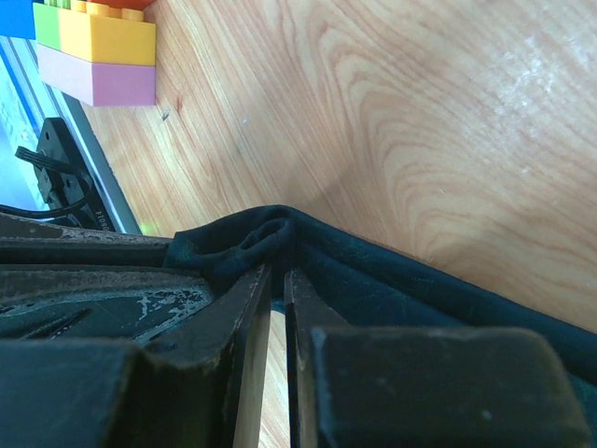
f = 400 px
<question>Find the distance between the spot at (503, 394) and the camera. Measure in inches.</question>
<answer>The spot at (503, 394) sits about 1.2 inches away.</answer>
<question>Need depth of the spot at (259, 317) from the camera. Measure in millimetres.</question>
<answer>121 millimetres.</answer>
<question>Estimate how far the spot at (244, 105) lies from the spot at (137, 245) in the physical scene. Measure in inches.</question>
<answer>3.0 inches</answer>
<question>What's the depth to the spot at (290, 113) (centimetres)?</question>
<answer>Close to 14.7 centimetres.</answer>
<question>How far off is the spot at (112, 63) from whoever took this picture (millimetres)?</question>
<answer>Approximately 179 millimetres.</answer>
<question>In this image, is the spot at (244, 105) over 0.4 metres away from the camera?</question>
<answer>No.</answer>
